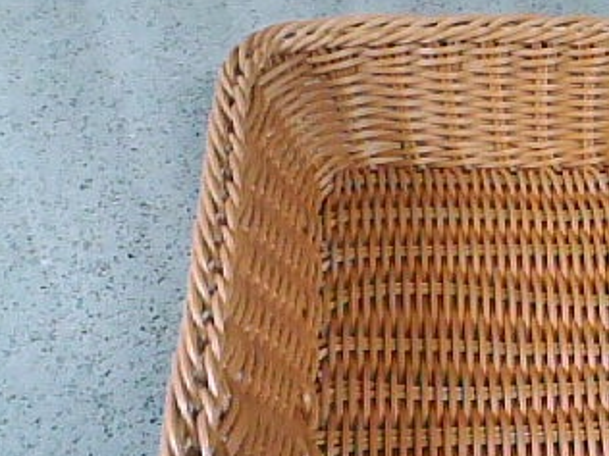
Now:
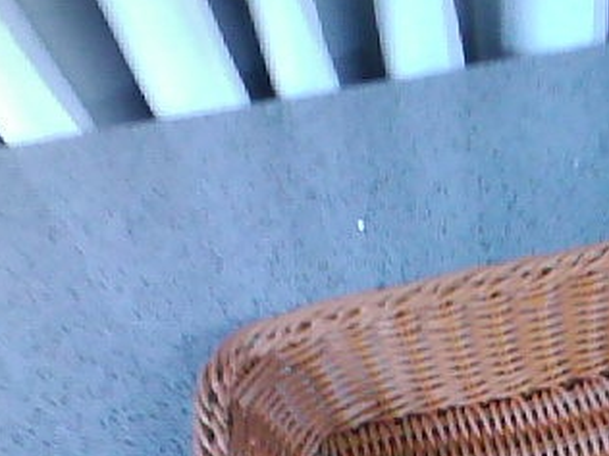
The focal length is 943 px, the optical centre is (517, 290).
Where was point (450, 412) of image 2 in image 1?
[474, 171]
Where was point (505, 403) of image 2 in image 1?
[534, 172]
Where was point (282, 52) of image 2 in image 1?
out of view
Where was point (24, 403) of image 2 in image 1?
[30, 98]
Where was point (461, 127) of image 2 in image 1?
out of view
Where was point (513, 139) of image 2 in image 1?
out of view
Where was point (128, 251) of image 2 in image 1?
out of view
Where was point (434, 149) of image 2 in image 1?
out of view
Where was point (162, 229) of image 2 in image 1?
out of view
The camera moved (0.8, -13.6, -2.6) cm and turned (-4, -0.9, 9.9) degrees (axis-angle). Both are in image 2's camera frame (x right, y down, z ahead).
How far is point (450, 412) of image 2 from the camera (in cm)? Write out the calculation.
In image 1: (474, 171)
Lens distortion: small
Without the rotation = (474, 171) rotated by (4, 0.9, -9.9) degrees = (463, 112)
Shift in y = 112 − 412 = -300 px
Pixels from centre = 112 − 290 = -178 px
Depth = (focal length × move down − pixels from centre × move ahead) / shift = (943 × (-13.6) − (-178) × (-2.6)) / (-300) = (-12824.8 − 462.8) / (-300) = -13287.6 / (-300) = 44.3 cm
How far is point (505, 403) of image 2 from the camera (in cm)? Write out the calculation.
In image 1: (534, 172)
Lens distortion: small
Without the rotation = (534, 172) rotated by (4, 0.9, -9.9) degrees = (523, 102)
Shift in y = 102 − 403 = -301 px
Pixels from centre = 102 − 290 = -188 px
Depth = (focal length × move down − pixels from centre × move ahead) / shift = (943 × (-13.6) − (-188) × (-2.6)) / (-301) = (-12824.8 − 488.8) / (-301) = -13313.6 / (-301) = 44.2 cm
